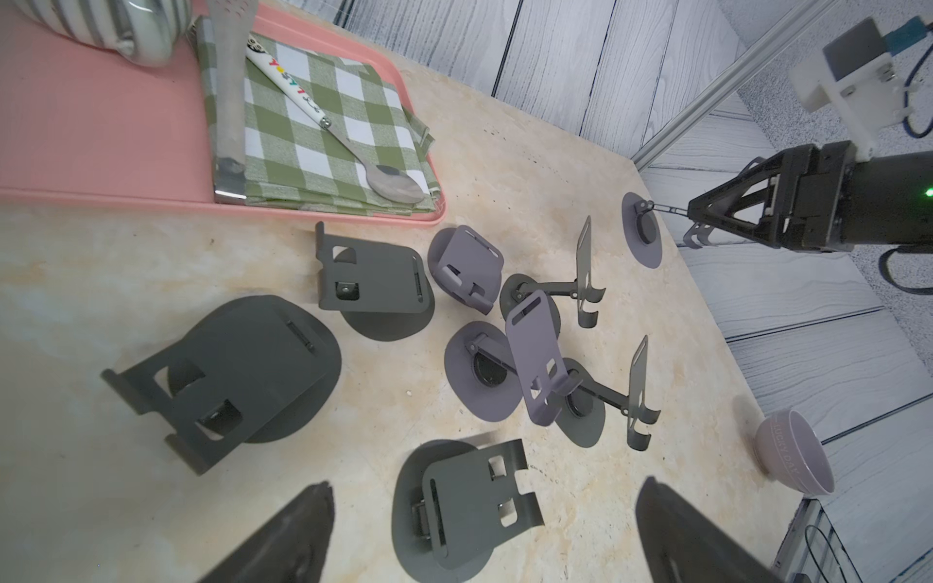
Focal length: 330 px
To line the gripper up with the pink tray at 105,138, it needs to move twenty-two centimetres to the left.
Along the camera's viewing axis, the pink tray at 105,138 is nineteen centimetres out.
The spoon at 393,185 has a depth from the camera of twenty-nine centimetres.
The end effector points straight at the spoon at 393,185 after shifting seven centimetres to the left and five centimetres up.
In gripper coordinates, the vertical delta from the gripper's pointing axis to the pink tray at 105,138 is nine centimetres up.
